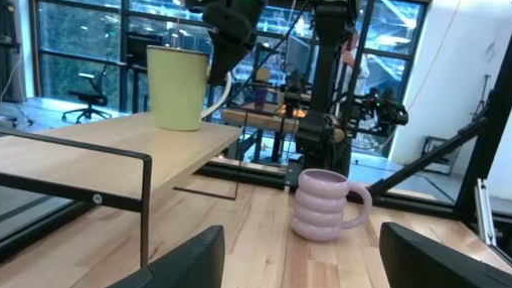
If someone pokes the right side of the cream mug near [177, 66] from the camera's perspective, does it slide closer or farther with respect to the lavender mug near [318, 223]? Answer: Farther
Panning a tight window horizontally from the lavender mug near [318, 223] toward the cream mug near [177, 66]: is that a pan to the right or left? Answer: Left
